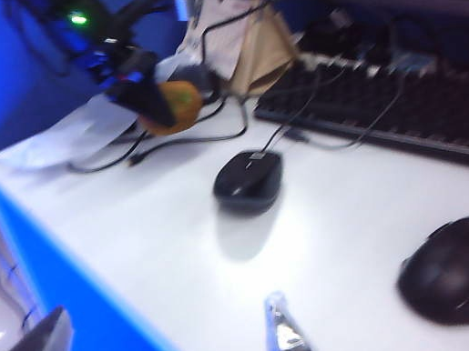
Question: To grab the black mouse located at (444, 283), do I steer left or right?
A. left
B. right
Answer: B.

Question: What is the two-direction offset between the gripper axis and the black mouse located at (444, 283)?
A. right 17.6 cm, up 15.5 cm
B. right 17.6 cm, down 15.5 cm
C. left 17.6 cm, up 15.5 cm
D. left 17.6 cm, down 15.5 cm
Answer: B.

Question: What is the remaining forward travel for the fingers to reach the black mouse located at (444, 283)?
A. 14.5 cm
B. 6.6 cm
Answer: A.

